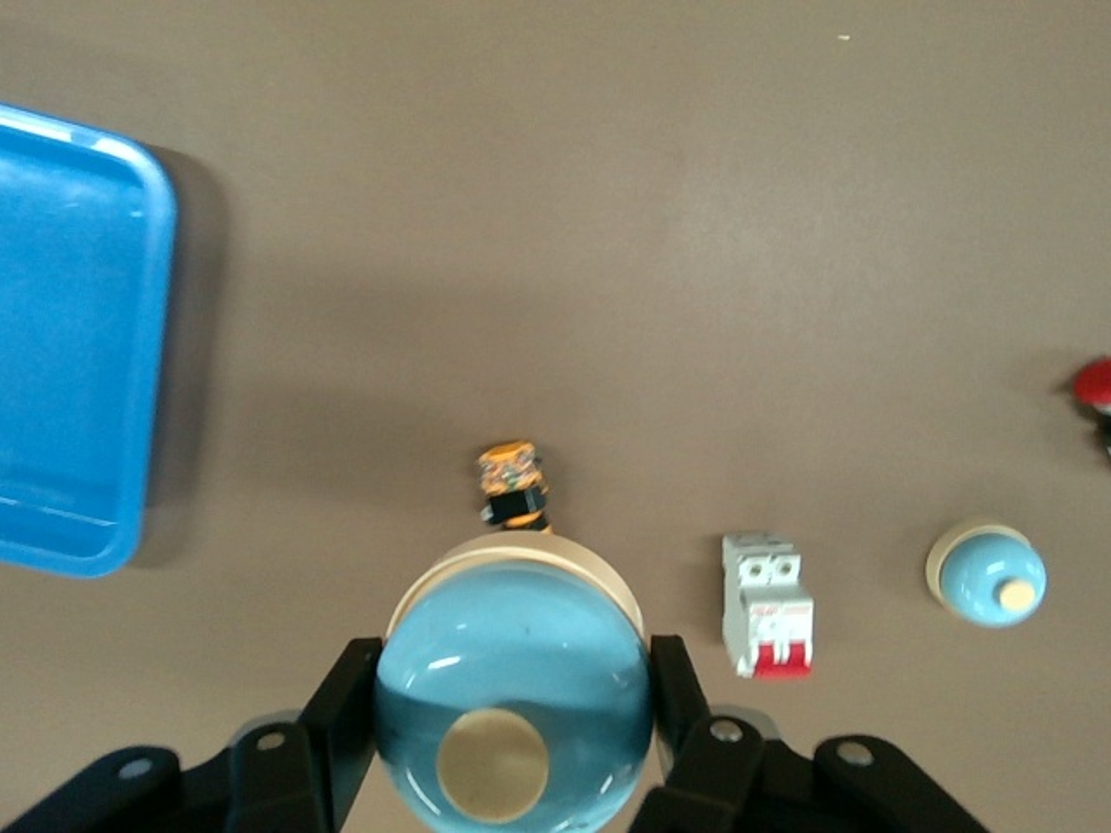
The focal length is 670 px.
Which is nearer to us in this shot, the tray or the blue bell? Pretty sure it's the blue bell.
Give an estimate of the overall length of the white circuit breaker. I'd say 0.082 meters.
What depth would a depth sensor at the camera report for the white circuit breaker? The white circuit breaker sits about 0.373 meters away.
